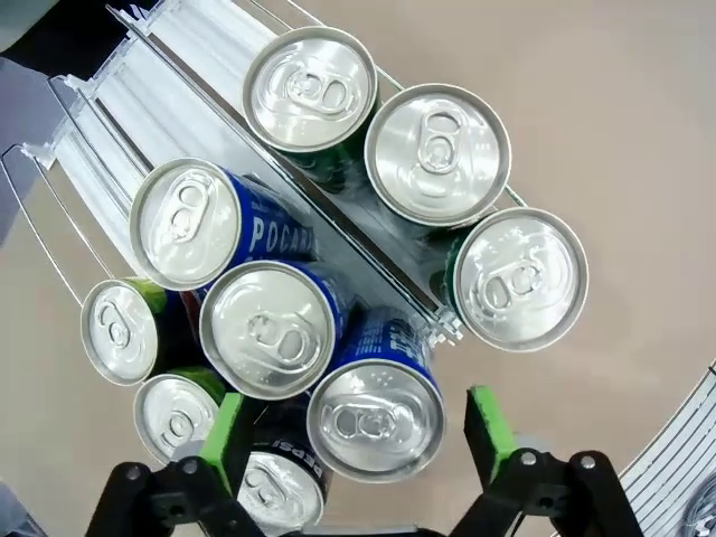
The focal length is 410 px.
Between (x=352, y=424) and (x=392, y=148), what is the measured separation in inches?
3.97

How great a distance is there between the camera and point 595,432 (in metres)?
0.273

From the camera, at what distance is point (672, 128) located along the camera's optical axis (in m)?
0.252

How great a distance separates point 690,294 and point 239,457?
35.3cm

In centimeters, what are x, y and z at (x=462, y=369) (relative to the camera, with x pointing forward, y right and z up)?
(27.9, 7.4, -7.1)

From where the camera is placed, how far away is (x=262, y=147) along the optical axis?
27.9 centimetres

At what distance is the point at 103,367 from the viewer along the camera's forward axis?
0.559ft

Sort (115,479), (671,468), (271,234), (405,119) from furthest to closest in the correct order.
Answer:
(671,468) → (271,234) → (405,119) → (115,479)

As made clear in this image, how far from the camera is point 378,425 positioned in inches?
5.57

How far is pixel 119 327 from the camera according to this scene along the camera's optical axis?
168 millimetres

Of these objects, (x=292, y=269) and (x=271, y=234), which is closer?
(x=292, y=269)

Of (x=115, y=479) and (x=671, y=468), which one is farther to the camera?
(x=671, y=468)

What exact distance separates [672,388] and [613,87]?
0.855ft

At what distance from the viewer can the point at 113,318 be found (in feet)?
0.551

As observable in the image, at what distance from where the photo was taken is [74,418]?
1.031 ft

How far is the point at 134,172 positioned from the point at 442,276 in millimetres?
254

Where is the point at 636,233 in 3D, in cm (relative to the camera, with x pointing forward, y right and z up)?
(26.2, 21.6, 3.0)

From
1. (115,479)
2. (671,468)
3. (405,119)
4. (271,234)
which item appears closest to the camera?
(115,479)

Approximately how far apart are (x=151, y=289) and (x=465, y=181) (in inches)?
5.88

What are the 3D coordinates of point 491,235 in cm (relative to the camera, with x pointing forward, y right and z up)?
(13.5, 4.6, 1.3)

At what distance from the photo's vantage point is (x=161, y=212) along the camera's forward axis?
144 mm

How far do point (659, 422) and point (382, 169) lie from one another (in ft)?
1.097
